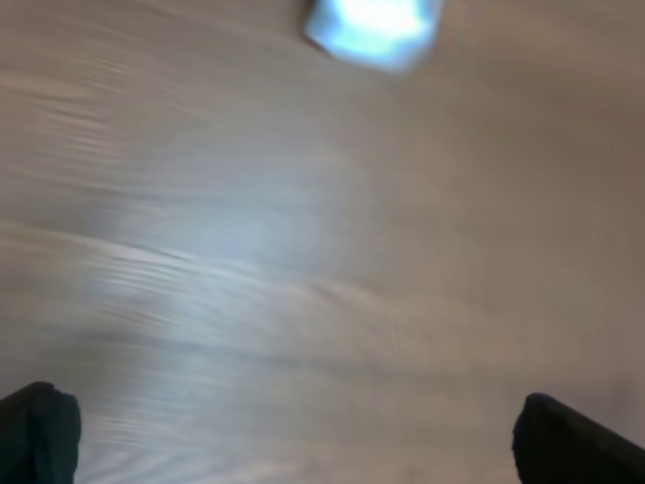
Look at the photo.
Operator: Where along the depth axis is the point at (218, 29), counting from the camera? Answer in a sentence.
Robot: In this image, the depth of the point at (218, 29) is roughly 0.461 metres.
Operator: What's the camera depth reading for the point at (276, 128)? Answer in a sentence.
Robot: The camera is separated from the point at (276, 128) by 0.474 metres.
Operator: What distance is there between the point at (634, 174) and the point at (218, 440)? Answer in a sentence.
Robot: The distance from the point at (634, 174) to the point at (218, 440) is 0.578 metres.
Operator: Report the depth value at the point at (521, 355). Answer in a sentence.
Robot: Relative to the camera, the point at (521, 355) sits at a depth of 0.557 metres.
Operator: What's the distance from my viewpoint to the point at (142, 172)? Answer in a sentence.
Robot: The distance between the camera and the point at (142, 172) comes out to 0.424 metres.
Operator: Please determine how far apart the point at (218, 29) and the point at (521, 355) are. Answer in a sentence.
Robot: The distance separating the point at (218, 29) and the point at (521, 355) is roughly 0.450 metres.
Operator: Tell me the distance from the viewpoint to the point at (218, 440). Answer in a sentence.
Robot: In this image, the depth of the point at (218, 440) is roughly 0.428 metres.
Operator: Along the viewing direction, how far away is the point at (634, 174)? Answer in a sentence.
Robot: The camera depth at the point at (634, 174) is 0.649 metres.
